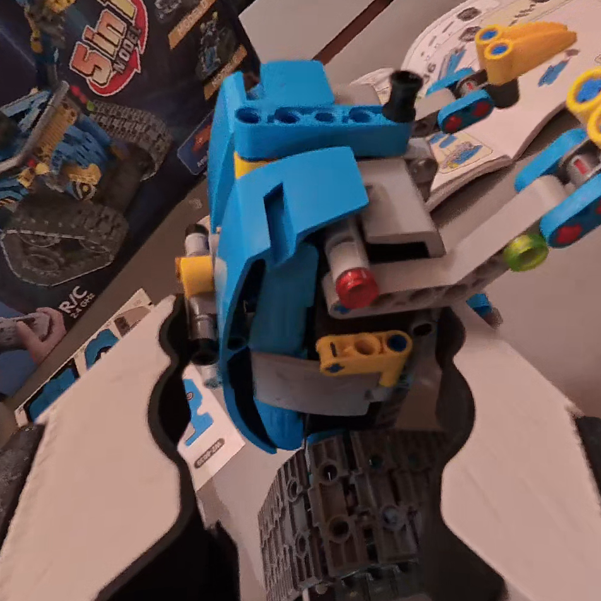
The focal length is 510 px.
Need the camera-distance difference: the surface at (511, 282) minus the surface at (375, 176). Answer in millimeters. Digits only.

126

Need the camera-distance difference: the surface at (83, 292) minus the surface at (308, 260). Answer in millimeters. Digits only.

280

Need the camera-distance difference: the surface at (369, 535) minus the surface at (576, 204). Answer in millimeters. Digits only.

49

Taking depth into account, what's the distance between the surface at (369, 535) and the surface at (308, 260) in millimeters? Digits only.

87

What is the depth value of the surface at (551, 555) in millimeters? Digits only.

63

